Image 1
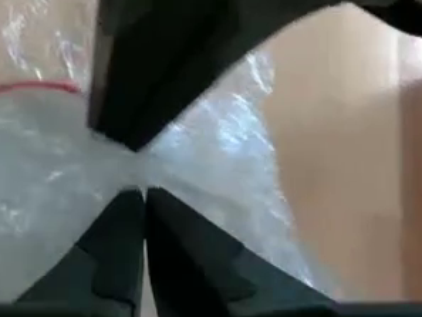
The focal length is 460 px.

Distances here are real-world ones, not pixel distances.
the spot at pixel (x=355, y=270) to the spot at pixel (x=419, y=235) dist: 5 cm.
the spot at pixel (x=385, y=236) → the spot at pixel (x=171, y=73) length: 23 cm.
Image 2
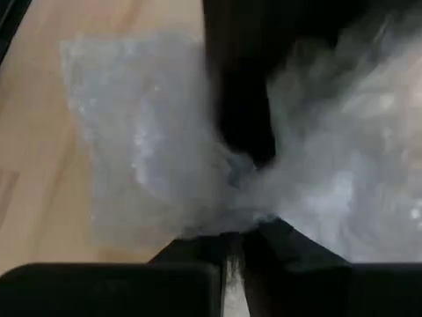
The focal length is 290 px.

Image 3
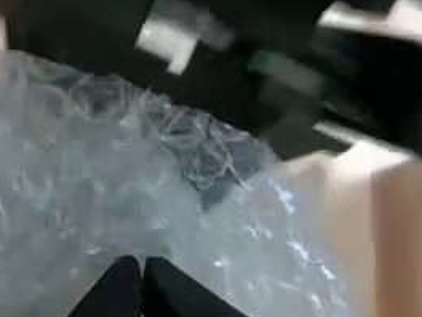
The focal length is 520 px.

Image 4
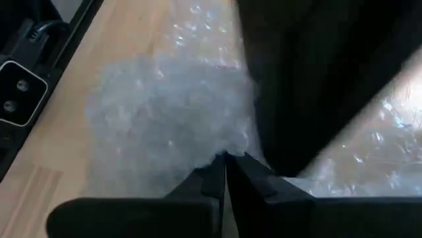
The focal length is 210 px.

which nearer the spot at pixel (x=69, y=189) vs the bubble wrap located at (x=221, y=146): The bubble wrap located at (x=221, y=146).
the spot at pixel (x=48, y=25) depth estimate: 19 cm.
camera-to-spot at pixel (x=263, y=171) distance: 8 cm.
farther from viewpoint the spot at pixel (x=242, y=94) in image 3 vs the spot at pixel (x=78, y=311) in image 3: The spot at pixel (x=242, y=94) in image 3.
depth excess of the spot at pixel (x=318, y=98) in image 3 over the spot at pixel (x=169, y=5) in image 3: 2 cm.
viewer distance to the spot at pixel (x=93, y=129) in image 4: 18 cm.
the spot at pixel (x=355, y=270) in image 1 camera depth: 28 cm.
